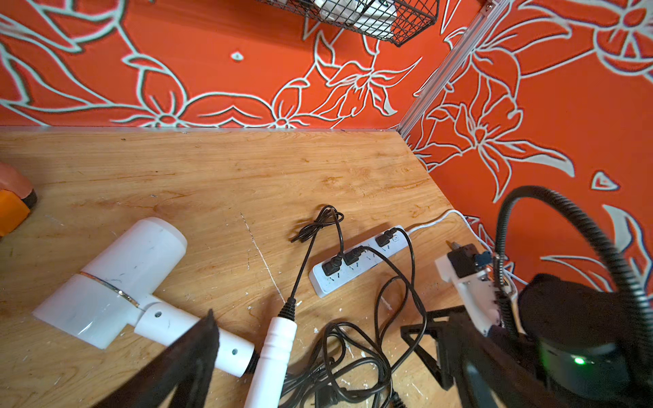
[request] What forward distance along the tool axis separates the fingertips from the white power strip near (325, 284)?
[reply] 19.7 cm
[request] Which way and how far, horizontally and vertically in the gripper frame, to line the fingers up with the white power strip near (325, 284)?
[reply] 0.8 cm left and 18.4 cm down
